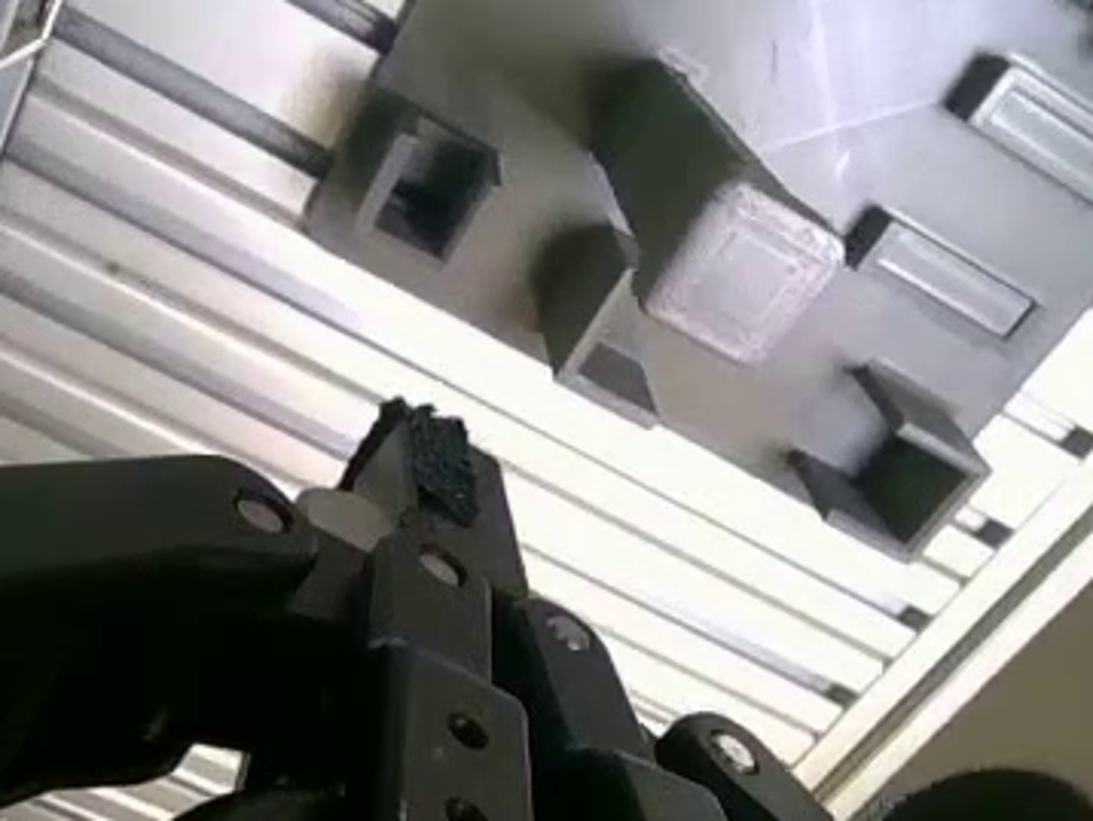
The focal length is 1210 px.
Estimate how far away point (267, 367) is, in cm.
37.9
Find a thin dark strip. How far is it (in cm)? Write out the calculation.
Location: (93, 38)
Edge pixels: (63, 22), (328, 166)
Size in pixels = √((328 - 63)² + (166 - 22)²) = 302 px
True size ≈ 8.2 cm
Distance = focal length × true size / size in pixels = 1210 × 8.2 / 302 = 32.9 cm
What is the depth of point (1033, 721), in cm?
146.2
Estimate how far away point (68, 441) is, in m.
0.395
